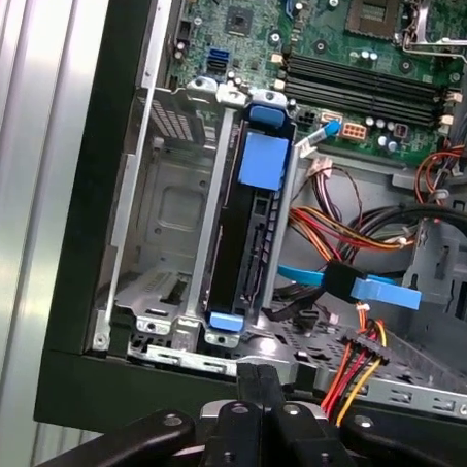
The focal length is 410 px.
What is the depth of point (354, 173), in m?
0.357
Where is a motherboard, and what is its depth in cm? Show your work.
Location: (310, 36)
Edge pixels: (178, 30), (462, 71)
Apparent size = √((462 − 178)² + (71 − 30)²) = 287 px
Real size ≈ 24.3 cm
Depth = focal length × real size / apparent size = 410 × 24.3 / 287 = 34.7 cm
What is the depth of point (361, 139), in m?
0.338
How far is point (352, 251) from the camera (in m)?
0.302
